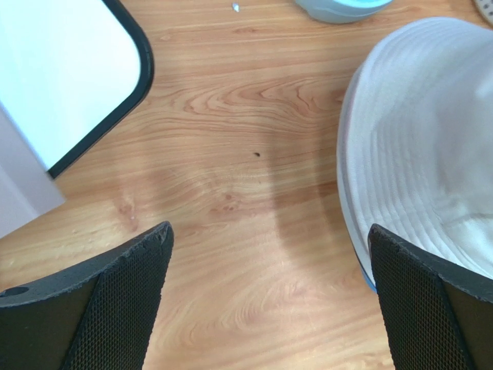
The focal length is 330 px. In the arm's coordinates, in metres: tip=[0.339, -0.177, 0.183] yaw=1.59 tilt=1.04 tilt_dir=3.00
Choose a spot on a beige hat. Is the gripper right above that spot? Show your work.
Beige hat: pixel (479, 154)
Where the gripper would land: (223, 233)
Error right in the image ≈ 0.110 m
Error up in the image ≈ 0.040 m
Image right, in the arm's axes = (cos(yaw), sin(yaw)) = (cos(1.59), sin(1.59)) = (-0.019, 1.000)
Image up, in the arm's axes = (-sin(yaw), cos(yaw)) = (-1.000, -0.019)
Move = error right * image right + error up * image up = 0.110 * (-0.019, 1.000) + 0.040 * (-1.000, -0.019) = (-0.042, 0.109) m
New position = tip + move = (0.339, -0.177) + (-0.042, 0.109) = (0.297, -0.068) m
Length of the move = sqrt((-0.042)^2 + 0.109^2) = 0.117 m
Lined up (within 0.02 m)? 0.117 >= 0.02, so no
